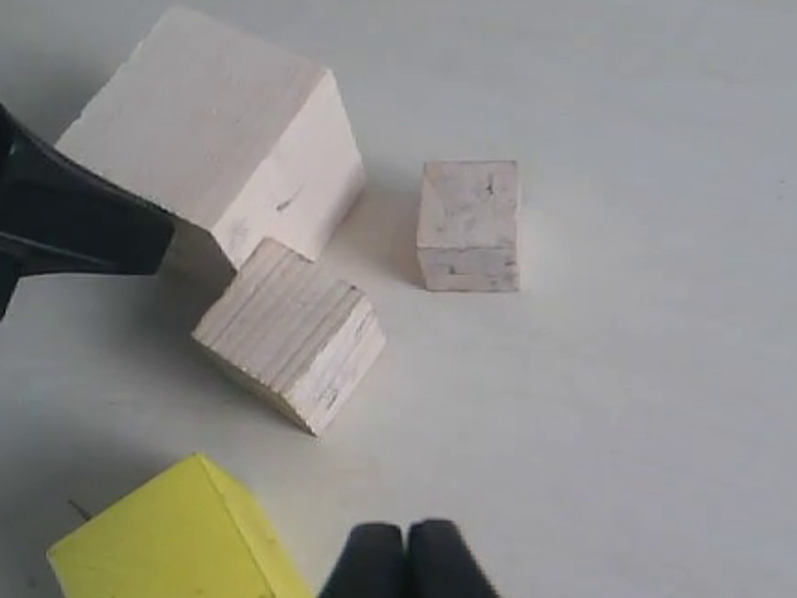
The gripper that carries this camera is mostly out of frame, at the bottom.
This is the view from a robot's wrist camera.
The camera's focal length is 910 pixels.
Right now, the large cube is 251 millimeters from the gripper tips.
